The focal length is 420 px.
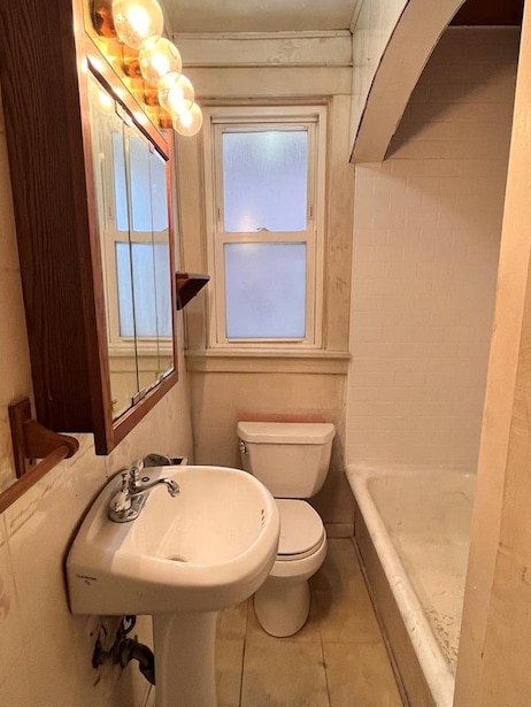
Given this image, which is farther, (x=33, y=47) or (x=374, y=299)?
(x=374, y=299)

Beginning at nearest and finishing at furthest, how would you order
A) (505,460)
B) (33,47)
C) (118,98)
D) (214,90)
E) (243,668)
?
1. (505,460)
2. (33,47)
3. (118,98)
4. (243,668)
5. (214,90)

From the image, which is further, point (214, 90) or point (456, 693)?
point (214, 90)

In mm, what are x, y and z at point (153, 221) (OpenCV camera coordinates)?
(-315, -365, 1188)

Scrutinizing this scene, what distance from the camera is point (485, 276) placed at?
202cm

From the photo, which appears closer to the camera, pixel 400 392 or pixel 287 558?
pixel 287 558

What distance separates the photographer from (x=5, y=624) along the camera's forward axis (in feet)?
2.00

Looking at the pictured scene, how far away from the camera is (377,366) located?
207cm

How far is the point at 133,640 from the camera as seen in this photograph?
1.06 metres

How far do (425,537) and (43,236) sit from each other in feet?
6.37

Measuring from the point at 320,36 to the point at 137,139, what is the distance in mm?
1313

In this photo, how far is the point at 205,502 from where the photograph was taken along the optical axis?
3.90 ft

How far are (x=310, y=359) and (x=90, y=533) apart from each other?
140cm

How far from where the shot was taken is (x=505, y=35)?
188 cm

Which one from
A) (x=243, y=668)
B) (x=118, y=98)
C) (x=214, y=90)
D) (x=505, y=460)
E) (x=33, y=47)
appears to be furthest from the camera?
(x=214, y=90)

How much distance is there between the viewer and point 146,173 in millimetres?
1122

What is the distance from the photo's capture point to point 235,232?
2.06 metres

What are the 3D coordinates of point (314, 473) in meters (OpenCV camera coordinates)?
(0.23, 0.58, 1.97)

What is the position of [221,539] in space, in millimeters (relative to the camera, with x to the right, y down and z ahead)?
(-125, 526, 1127)

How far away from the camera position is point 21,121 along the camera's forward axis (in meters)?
0.66

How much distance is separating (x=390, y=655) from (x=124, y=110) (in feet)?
6.46

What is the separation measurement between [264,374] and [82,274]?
1.48m

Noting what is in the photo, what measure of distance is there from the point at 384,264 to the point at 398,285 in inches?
4.7
